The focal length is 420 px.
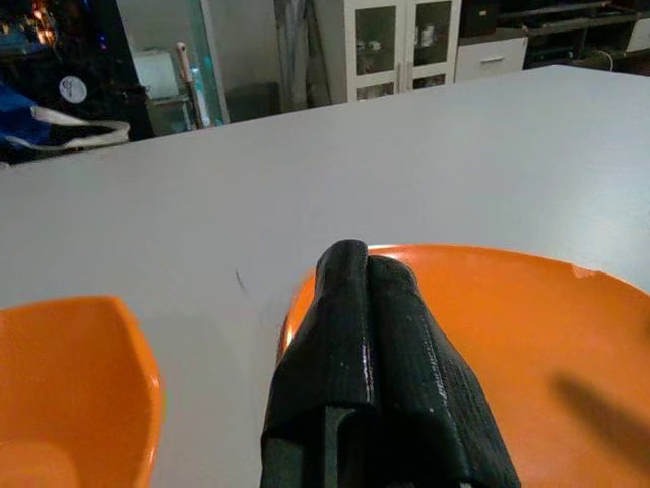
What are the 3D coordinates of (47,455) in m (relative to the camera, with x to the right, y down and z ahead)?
(-0.132, 0.100, 0.190)

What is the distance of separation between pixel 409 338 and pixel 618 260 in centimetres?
29.9

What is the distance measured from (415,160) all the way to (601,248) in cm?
23.9

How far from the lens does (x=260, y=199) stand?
1.406 ft

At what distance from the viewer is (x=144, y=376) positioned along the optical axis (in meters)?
0.17

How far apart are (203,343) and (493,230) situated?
0.24m

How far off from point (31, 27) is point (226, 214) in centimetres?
94.7

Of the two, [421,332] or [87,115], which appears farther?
[87,115]

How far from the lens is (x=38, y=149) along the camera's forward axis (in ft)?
2.27

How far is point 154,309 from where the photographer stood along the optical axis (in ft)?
0.93

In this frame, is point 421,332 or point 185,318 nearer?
point 421,332

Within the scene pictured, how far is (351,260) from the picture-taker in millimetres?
88

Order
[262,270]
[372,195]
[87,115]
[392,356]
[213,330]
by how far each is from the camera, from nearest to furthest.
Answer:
[392,356] → [213,330] → [262,270] → [372,195] → [87,115]

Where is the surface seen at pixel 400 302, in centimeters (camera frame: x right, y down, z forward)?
(1.3, 1.1, 7.4)

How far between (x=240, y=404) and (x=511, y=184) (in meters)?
0.34

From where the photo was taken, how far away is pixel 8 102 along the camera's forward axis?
71.7cm

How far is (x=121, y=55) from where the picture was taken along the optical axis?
3.283 feet

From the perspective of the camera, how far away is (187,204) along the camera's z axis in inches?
16.91

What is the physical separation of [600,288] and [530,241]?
7.6 cm

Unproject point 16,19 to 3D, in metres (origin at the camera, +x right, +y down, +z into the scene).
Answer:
(-0.725, -0.515, 0.943)

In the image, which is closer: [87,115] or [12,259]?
[12,259]

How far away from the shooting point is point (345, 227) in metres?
0.37

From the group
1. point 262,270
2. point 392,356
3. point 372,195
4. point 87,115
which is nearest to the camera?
point 392,356
